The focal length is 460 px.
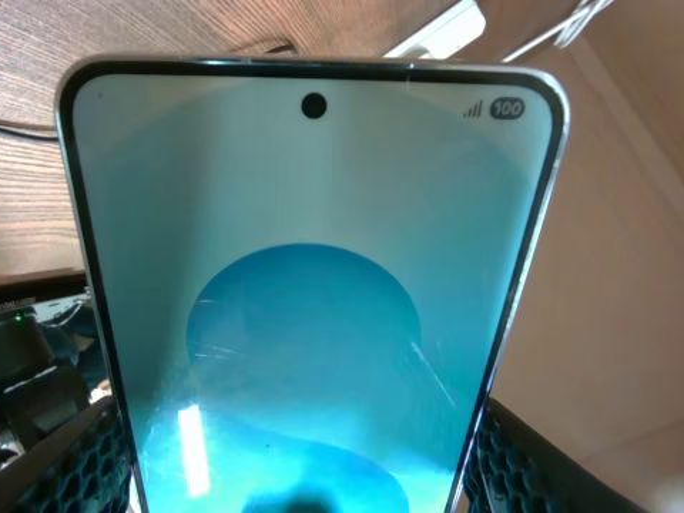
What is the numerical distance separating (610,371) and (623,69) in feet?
1.62

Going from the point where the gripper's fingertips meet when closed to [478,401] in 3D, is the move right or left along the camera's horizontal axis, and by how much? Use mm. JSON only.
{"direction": "right", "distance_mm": 36}

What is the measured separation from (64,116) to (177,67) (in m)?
0.02

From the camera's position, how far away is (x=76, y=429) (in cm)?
7.2

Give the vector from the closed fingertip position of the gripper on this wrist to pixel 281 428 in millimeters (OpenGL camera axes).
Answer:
(-2, -1, 2)

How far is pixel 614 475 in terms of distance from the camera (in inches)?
33.90

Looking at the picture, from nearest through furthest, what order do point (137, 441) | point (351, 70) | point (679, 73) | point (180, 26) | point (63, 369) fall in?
point (351, 70), point (137, 441), point (180, 26), point (63, 369), point (679, 73)

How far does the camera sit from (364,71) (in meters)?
0.07

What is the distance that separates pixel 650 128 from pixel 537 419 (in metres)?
0.52

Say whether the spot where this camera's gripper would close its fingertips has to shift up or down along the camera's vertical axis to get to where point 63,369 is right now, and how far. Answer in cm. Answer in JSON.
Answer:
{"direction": "down", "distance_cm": 8.1}

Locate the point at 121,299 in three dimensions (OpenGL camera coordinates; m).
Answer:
(-0.038, -0.007, -0.076)

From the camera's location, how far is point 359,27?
371mm

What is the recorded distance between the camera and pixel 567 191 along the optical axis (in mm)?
816

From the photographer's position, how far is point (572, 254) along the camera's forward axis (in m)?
0.82

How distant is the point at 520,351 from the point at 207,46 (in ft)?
2.51

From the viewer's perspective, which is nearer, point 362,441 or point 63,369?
point 362,441

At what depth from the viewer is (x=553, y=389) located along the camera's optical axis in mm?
856

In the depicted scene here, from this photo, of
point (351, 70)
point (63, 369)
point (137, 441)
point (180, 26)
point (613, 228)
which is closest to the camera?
point (351, 70)

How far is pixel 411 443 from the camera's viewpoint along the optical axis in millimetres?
95

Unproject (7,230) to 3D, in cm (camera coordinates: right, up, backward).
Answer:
(-26.8, 2.1, -34.4)

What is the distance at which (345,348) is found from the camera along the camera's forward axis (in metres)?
0.09

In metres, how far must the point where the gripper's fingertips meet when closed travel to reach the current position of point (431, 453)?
0.03

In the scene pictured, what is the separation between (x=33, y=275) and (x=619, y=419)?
93.4cm

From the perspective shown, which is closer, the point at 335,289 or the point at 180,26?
the point at 335,289

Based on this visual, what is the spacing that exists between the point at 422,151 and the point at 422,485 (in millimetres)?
72

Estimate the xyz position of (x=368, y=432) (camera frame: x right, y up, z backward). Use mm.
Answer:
(5, -36, -94)

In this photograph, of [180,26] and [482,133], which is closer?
[482,133]
